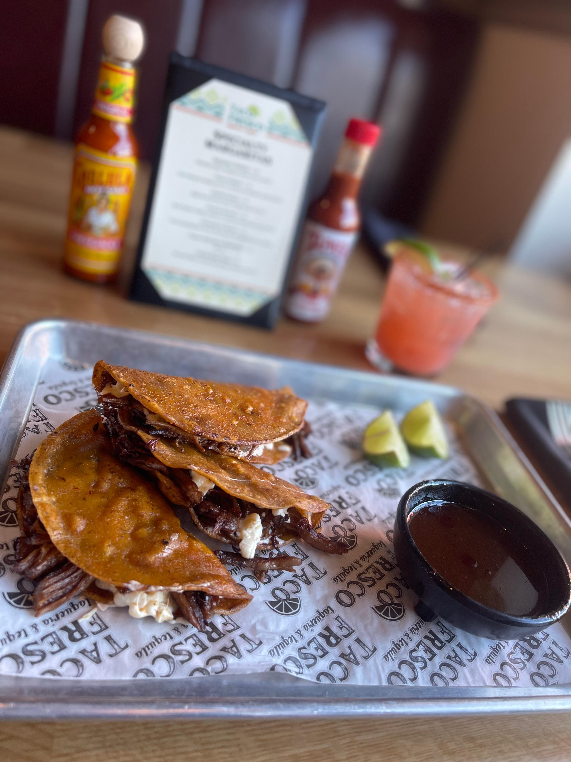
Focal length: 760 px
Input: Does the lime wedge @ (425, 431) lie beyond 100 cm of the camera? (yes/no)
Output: No.
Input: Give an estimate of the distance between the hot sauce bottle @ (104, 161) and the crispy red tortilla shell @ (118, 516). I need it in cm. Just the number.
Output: 27.3
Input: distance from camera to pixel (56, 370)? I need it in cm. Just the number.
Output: 51.9
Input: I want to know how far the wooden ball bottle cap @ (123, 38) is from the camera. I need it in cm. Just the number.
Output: 50.5
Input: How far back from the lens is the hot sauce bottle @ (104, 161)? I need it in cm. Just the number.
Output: 55.0
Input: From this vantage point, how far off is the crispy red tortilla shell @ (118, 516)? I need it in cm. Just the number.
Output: 41.3
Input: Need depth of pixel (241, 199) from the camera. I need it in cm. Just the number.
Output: 59.1
